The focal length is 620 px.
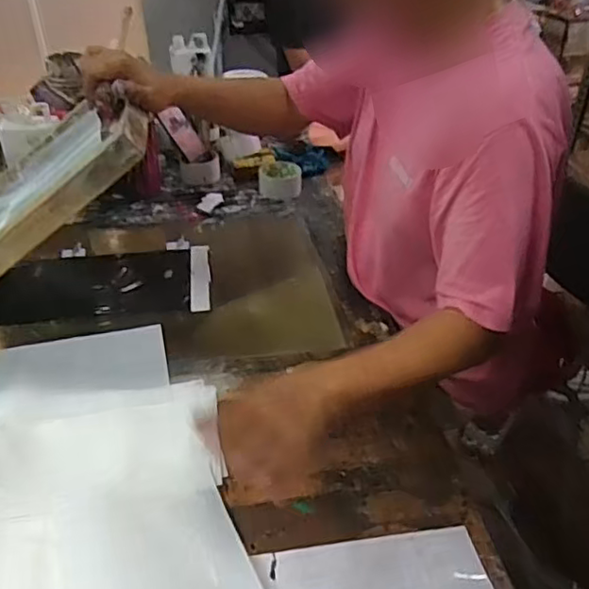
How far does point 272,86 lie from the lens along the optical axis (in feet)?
3.306

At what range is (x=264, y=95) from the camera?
3.295ft

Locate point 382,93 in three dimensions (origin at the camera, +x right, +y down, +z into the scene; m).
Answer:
(0.141, -0.321, 0.984)

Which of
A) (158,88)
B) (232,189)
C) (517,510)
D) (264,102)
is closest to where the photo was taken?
(158,88)

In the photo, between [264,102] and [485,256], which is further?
[264,102]

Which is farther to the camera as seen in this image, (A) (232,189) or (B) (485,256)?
(A) (232,189)

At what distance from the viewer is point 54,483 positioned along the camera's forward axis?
26.08 inches

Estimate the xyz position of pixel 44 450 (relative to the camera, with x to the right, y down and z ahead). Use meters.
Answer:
(-0.285, 0.178, 0.702)

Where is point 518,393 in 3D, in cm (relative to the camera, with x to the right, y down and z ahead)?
(36.9, 16.2, 101.4)

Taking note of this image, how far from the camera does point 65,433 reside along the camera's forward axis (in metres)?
0.730

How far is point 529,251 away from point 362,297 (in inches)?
11.96

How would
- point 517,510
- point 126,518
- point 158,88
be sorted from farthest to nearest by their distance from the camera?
point 517,510, point 158,88, point 126,518

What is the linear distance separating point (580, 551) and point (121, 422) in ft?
3.888

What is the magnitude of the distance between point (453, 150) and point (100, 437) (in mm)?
552

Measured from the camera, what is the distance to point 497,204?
0.684 metres

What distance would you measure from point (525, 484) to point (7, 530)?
133.0cm

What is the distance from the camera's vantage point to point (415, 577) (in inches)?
23.27

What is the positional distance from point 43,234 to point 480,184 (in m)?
0.536

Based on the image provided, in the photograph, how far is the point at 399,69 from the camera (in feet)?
3.060

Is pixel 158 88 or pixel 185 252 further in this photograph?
pixel 185 252

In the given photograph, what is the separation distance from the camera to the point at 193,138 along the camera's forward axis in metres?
1.342

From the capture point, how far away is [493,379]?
3.207 feet

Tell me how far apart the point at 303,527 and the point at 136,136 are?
1.624 feet
